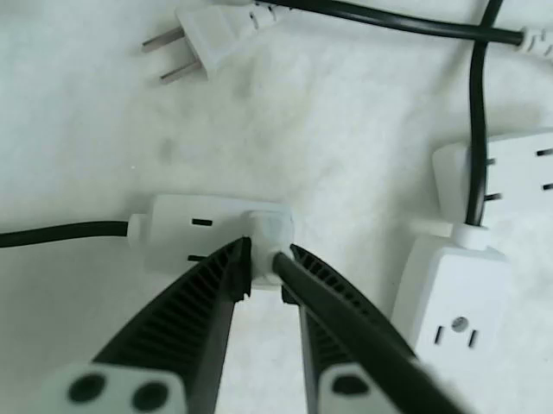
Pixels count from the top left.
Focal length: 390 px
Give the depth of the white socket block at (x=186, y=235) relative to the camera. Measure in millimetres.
It's roughly 142 mm from the lens.
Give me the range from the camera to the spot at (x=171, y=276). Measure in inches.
5.8 in.
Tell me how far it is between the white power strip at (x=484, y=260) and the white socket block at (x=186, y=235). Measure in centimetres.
Best guess: 10.1 cm.
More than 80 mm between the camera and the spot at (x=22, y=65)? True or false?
True.
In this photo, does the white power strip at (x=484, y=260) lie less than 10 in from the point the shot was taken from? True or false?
True.
